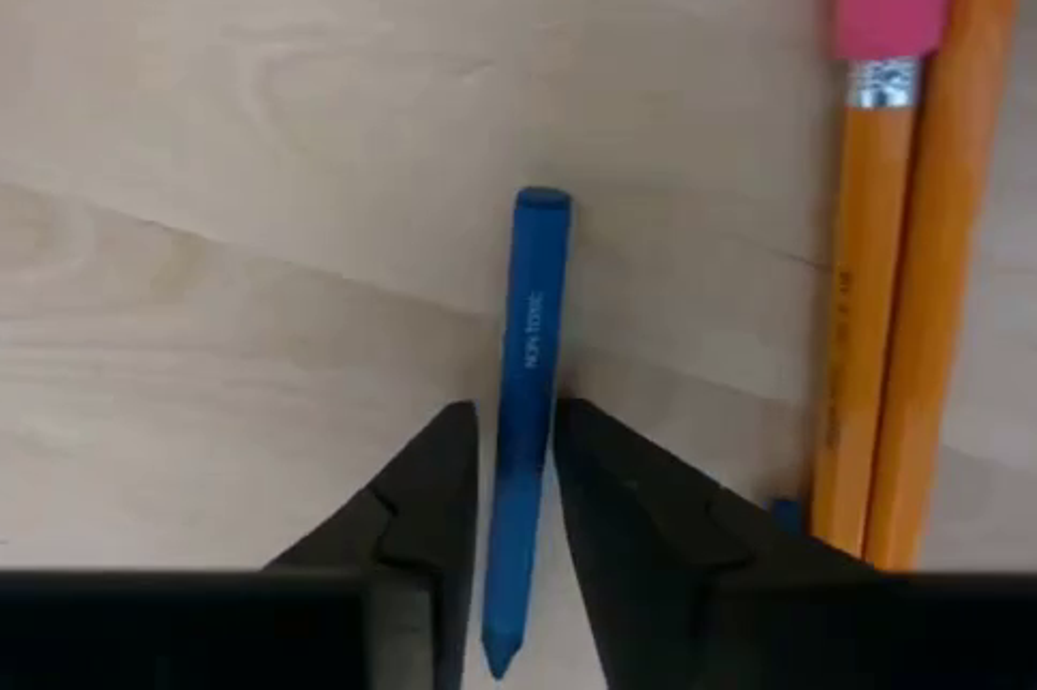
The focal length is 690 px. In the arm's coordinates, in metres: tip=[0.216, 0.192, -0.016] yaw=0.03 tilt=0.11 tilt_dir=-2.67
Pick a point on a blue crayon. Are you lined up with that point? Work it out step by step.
Blue crayon: at (519, 380)
Going straight down, the gripper lands at: (515, 425)
Error right in the picture ≈ 0.000 m
Error up in the picture ≈ 0.013 m
Picture right, in the arm's axes = (cos(yaw), sin(yaw)) = (cos(0.03), sin(0.03)) = (1.000, 0.030)
Picture up, in the arm's axes = (-sin(yaw), cos(yaw)) = (-0.030, 1.000)
Move = error right × picture right + error up × picture up = 0.000 × (1.000, 0.030) + 0.013 × (-0.030, 1.000) = (0.000, 0.013) m
New position = tip + move = (0.216, 0.192) + (0.000, 0.013) = (0.216, 0.205) m
Length of the move = √(0.000² + 0.013²) = 0.013 m
Lined up (within 0.02 m)? 0.013 < 0.02, so yes
